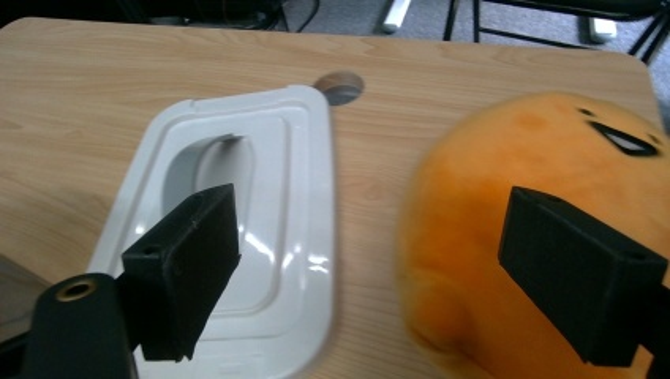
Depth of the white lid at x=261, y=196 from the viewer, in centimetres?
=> Roughly 25.0 cm
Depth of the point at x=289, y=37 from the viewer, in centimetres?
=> Roughly 38.4 cm
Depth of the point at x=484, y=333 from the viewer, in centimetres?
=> Roughly 11.3 cm
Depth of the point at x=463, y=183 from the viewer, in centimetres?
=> Roughly 13.2 cm
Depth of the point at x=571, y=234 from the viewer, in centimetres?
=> Roughly 7.1 cm
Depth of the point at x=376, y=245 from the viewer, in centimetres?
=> Roughly 22.5 cm
